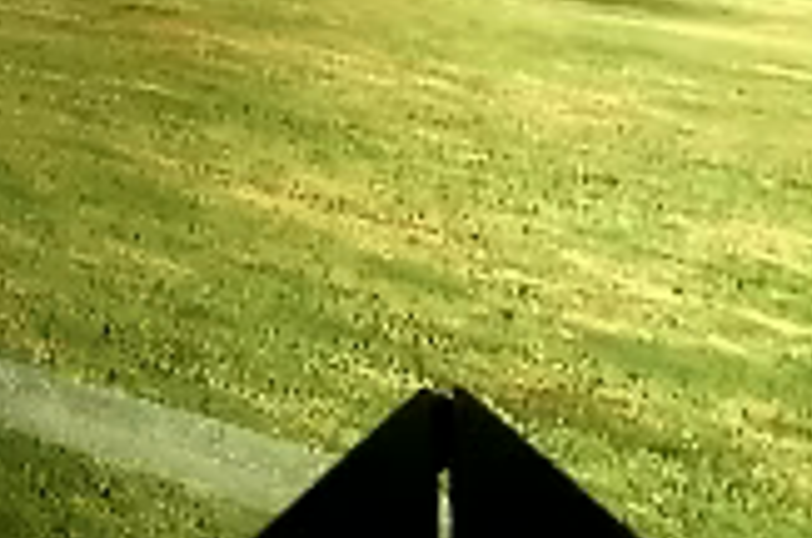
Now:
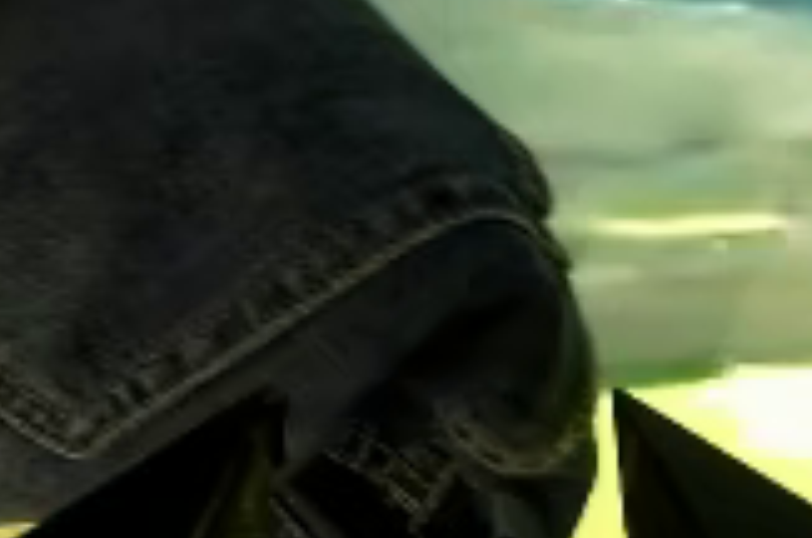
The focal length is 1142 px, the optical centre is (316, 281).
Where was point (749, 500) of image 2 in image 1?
on the gripper
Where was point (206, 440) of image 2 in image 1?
on the gripper
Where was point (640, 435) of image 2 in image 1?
on the gripper
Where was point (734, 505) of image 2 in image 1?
on the gripper
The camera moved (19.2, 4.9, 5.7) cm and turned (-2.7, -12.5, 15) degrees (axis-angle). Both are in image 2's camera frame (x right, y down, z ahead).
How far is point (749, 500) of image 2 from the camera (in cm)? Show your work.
In image 1: it moves with the camera, so can't triangulate
Depth ≈ 12.7 cm
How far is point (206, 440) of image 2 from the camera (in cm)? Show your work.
In image 1: it moves with the camera, so can't triangulate
Depth ≈ 14.5 cm
